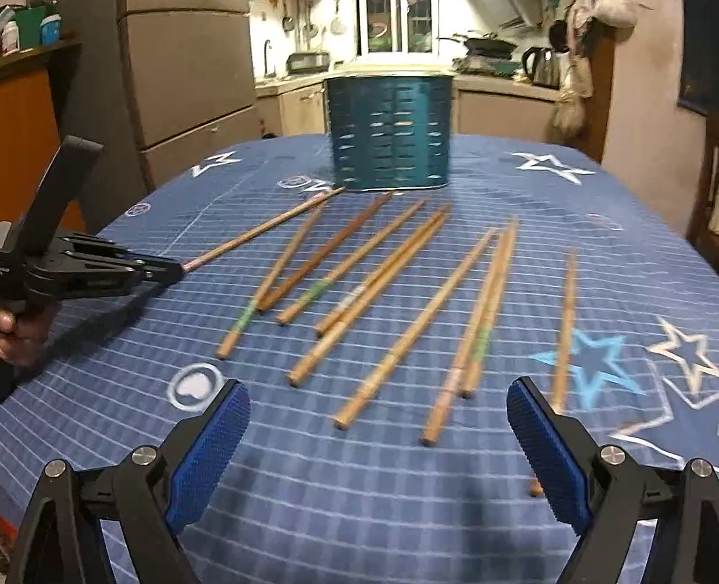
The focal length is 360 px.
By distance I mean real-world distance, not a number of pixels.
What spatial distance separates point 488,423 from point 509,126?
5.012 feet

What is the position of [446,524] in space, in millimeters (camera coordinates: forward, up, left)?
(123, -98, -35)

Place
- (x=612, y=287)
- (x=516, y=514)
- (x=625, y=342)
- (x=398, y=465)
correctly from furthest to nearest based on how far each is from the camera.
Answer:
(x=612, y=287)
(x=625, y=342)
(x=398, y=465)
(x=516, y=514)

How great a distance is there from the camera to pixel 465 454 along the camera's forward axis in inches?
5.88

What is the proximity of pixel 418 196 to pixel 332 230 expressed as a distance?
0.120m

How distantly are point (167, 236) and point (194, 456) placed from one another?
1.159 feet

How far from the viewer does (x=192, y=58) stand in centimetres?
72.1

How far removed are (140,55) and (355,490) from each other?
906mm

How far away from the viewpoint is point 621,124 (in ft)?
3.167

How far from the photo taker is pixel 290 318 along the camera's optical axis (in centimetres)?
23.3

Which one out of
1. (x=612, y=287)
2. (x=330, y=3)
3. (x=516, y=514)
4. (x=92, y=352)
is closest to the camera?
(x=516, y=514)

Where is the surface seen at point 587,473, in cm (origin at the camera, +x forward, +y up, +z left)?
(6.3, -4.3, -5.3)

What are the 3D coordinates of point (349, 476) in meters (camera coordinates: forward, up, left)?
(0.146, -0.084, 0.005)

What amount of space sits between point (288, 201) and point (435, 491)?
0.348m

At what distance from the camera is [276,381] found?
7.65 inches

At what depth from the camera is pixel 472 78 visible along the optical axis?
1428mm

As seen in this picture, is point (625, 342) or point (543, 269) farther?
point (543, 269)

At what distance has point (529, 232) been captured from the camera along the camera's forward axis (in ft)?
1.026

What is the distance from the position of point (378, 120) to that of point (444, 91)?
84mm

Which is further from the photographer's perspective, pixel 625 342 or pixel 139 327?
pixel 139 327

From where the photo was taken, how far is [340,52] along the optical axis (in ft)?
9.035

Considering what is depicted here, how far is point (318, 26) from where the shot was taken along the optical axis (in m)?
2.595

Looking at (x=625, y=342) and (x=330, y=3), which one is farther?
(x=330, y=3)
